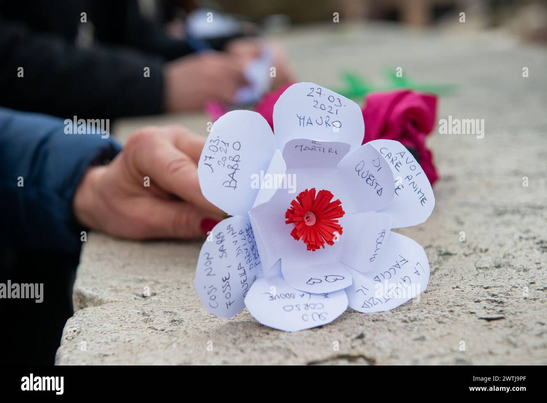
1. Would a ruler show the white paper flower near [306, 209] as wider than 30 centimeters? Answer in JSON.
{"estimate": false}
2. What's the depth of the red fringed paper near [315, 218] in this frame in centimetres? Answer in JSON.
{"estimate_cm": 43.8}
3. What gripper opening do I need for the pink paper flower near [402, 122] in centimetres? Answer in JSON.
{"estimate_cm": 7.7}
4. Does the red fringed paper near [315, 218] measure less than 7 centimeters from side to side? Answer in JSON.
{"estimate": true}
